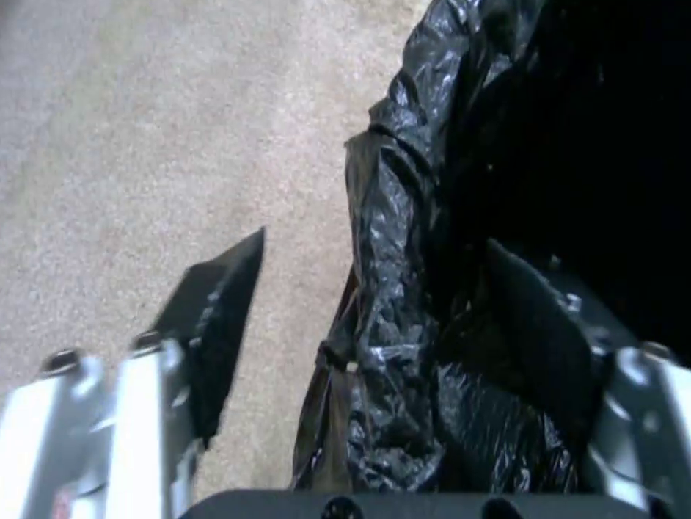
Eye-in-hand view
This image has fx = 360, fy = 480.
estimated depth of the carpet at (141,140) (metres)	0.37
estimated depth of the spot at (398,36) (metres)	0.45
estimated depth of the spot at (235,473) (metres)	0.31
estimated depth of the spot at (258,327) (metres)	0.34
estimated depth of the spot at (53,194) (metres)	0.34
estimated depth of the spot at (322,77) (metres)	0.42
